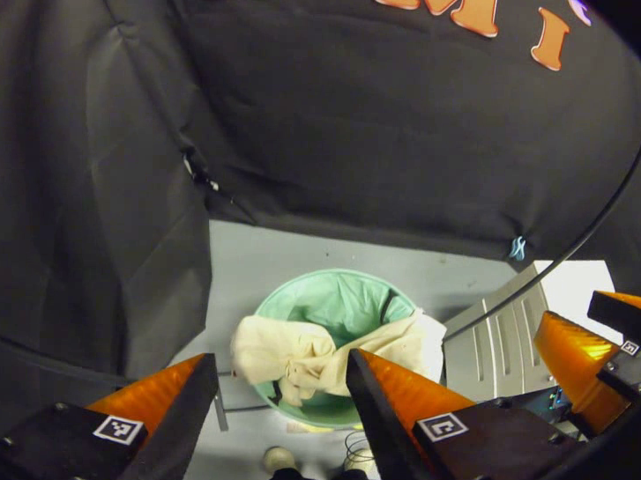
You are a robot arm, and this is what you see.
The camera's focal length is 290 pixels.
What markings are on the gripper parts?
They carry square black-and-white tags that look like printed fiducial markers.
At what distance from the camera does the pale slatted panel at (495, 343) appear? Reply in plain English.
Maybe 650 millimetres.
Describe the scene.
A round green container sits on a grey surface with cream cloth draped across it. Dark fabric hangs behind it with some orange letters near the top, and a pale slatted object stands to the right. Orange and black gripper fingers show along the bottom and right edges.
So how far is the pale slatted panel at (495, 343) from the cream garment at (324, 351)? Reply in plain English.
I'd say 508 millimetres.
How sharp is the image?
Somewhat soft and grainy
